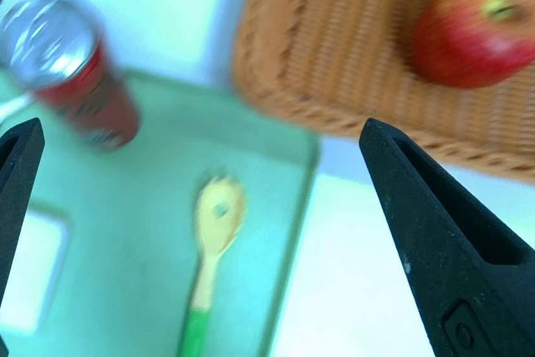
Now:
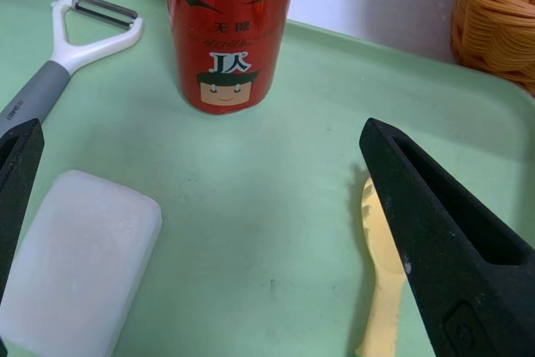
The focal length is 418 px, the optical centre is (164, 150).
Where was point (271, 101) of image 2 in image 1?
[143, 136]
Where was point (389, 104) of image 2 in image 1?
[225, 131]
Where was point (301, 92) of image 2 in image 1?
[164, 126]
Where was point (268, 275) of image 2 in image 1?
[140, 259]
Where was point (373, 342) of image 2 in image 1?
[197, 297]
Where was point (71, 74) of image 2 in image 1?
out of view
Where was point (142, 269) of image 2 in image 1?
[57, 267]
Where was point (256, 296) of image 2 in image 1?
[133, 274]
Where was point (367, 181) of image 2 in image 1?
[202, 193]
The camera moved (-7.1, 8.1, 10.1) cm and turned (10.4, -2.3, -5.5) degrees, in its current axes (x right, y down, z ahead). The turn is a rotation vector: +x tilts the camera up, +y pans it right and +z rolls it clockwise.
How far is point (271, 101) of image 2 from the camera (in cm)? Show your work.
Same point in image 1: (143, 136)
Lens distortion: small
Corrected for the turn = (143, 136) rotated by (-10.4, 2.3, 5.5) degrees = (157, 211)
Disparity in x = 157 - 271 = -114 px
Pixels from centre = 157 - 164 = -7 px
Depth = (focal length × move right - pixels from centre × move ahead) / disparity = (418 × (-7.1) - (-7) × 10.1) / (-114) = (-2967.8 - (-70.7)) / (-114) = -2897.1 / (-114) = 25.4 cm
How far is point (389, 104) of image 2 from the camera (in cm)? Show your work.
Same point in image 1: (225, 131)
Lens distortion: small
Corrected for the turn = (225, 131) rotated by (-10.4, 2.3, 5.5) degrees = (241, 214)
Disparity in x = 241 - 389 = -148 px
Pixels from centre = 241 - 164 = 77 px
Depth = (focal length × move right - pixels from centre × move ahead) / disparity = (418 × (-7.1) - 77 × 10.1) / (-148) = (-2967.8 - 777.7) / (-148) = -3745.5 / (-148) = 25.3 cm
